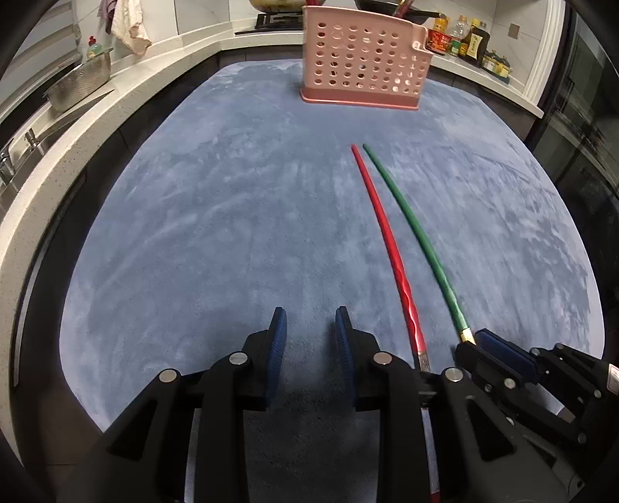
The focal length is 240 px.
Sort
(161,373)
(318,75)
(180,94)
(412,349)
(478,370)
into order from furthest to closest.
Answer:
(180,94), (318,75), (412,349), (478,370), (161,373)

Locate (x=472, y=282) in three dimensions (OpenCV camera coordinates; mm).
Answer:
(128, 25, 156)

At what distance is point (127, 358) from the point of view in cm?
11.8

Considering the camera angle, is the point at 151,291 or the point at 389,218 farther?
the point at 389,218

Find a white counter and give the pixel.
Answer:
[58,155]

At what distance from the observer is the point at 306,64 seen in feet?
0.799

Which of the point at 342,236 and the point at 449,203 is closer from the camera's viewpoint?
the point at 342,236

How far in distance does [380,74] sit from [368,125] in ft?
0.288

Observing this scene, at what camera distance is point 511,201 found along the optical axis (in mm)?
209

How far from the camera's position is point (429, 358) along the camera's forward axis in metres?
0.127

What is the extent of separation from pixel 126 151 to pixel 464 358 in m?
0.498

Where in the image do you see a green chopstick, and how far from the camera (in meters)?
(414, 228), 0.178 meters

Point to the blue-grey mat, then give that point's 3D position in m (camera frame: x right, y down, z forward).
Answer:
[232, 232], at (-0.058, -0.014, 0.171)

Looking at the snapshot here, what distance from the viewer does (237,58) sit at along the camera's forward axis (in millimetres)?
548

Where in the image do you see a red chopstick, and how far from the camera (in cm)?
(387, 236), 17.1 cm

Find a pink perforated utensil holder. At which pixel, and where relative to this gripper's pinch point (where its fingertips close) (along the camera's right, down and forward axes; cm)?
(364, 62), offset (7.1, -28.1, 10.2)

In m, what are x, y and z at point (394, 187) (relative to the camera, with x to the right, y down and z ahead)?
(0.076, -0.057, 0.200)

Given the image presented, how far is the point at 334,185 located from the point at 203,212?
0.112 meters

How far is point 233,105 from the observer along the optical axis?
28.4 cm

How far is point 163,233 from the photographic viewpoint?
16.9cm

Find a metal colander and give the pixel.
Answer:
(77, 83)

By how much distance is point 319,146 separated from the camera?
0.750 feet

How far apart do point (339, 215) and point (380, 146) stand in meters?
0.117
